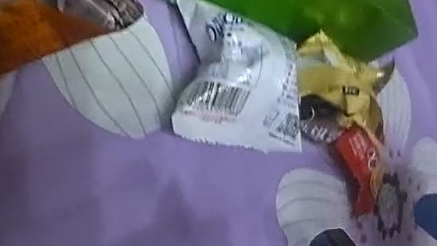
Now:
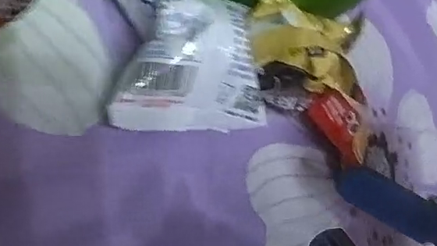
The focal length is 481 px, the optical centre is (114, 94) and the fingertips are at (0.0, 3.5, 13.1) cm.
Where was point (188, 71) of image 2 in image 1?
[243, 93]
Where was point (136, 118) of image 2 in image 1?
[194, 129]
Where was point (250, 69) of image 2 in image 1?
[294, 98]
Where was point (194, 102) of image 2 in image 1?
[244, 122]
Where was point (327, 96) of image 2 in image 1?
[354, 132]
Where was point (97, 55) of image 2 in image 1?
[161, 68]
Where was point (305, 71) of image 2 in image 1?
[339, 107]
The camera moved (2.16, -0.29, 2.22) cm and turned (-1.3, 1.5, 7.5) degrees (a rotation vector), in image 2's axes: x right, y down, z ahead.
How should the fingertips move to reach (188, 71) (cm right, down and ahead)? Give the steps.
In image 1: (243, 93)
Lens distortion: too large to triangulate
Depth by eye ~ 18.3 cm
Right of the camera = (x - centre x) * depth / focal length = (188 - 114) * 18.3 / 481 = 2.8 cm
Down from the camera = (y - centre y) * depth / focal length = (71 - 94) * 18.3 / 481 = -0.9 cm
Offset = (right, down, depth) - fingertips = (2.8, -0.9, 18.3) - (0.0, 3.5, 13.1) = (2.8, -4.4, 5.2) cm
Would the fingertips close on that exact spot? no
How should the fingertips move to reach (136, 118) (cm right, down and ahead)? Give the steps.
In image 1: (194, 129)
Lens distortion: small
With the camera's turn undone = (194, 129) rotated by (1.3, -1.5, -7.5) degrees = (184, 108)
Shift in x = 184 - 136 = 48 px
Pixels from centre = 184 - 114 = 70 px
Depth = (focal length * move right - pixels from centre * move ahead) / shift = (481 * 2.16 - 70 * 2.22) / 48 = (1038.96 - 155.4) / 48 = 883.56 / 48 = 18.4 cm
Right of the camera = (x - centre x) * depth / focal length = (136 - 114) * 18.4 / 481 = 0.8 cm
Down from the camera = (y - centre y) * depth / focal length = (118 - 94) * 18.4 / 481 = 0.9 cm
Offset = (right, down, depth) - fingertips = (0.8, 0.9, 18.4) - (0.0, 3.5, 13.1) = (0.8, -2.6, 5.3) cm
Would the fingertips close on that exact spot? no
